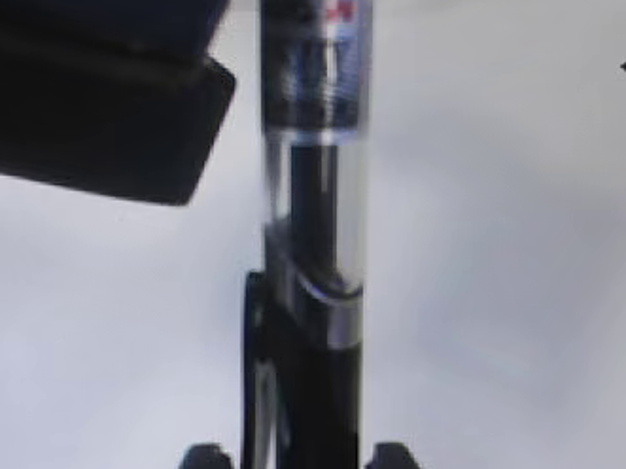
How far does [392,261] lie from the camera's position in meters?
0.39

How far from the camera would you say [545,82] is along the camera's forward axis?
1.303ft

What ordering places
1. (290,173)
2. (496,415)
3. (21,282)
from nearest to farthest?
(290,173)
(496,415)
(21,282)

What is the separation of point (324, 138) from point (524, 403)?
298 mm

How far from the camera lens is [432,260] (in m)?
0.39

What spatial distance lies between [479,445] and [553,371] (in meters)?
0.04

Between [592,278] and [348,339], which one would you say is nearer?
[348,339]

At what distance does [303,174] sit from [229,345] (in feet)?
0.97

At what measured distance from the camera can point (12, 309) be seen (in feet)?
1.33

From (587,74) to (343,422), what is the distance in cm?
32.2

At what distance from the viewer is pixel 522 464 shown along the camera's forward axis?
1.216ft

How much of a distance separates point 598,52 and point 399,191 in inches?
4.00

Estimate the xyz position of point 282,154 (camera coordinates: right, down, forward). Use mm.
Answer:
(-3, -9, 101)

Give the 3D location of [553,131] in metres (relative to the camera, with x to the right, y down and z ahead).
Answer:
(0.100, -0.043, 0.393)

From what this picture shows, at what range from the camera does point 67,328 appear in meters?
0.40

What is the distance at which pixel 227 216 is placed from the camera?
40.1 cm

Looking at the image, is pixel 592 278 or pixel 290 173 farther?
pixel 592 278

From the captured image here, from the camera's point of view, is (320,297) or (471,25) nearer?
(320,297)

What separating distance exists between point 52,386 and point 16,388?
16mm

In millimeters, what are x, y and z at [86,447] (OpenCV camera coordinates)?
(-97, 91, 390)

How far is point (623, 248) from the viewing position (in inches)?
15.03

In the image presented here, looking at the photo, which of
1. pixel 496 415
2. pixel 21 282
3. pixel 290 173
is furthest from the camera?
pixel 21 282

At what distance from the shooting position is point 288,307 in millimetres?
104
